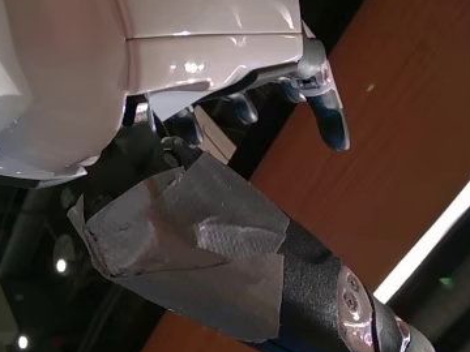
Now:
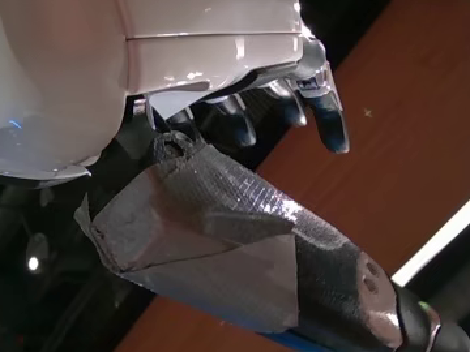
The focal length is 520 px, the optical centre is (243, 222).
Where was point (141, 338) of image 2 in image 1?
[177, 318]
